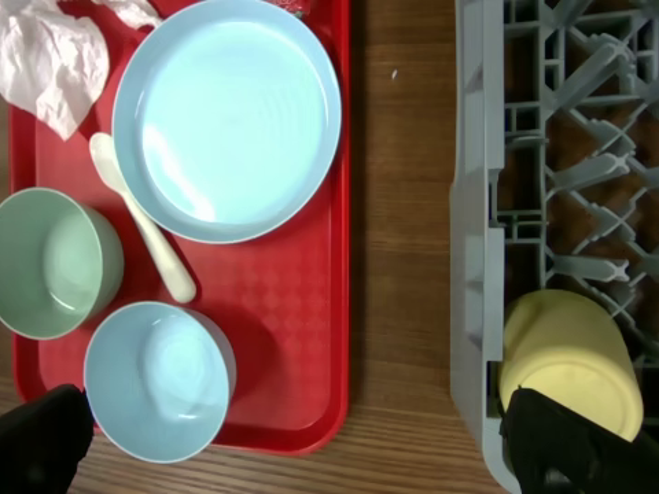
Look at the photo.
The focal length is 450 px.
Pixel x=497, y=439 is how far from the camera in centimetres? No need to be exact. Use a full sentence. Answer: The distance from the camera to pixel x=497, y=439 is 23 centimetres.
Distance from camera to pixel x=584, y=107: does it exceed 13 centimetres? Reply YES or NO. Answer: YES
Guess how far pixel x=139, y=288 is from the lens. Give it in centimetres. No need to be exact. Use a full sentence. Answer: Measured from the camera, pixel x=139, y=288 is 37 centimetres away.
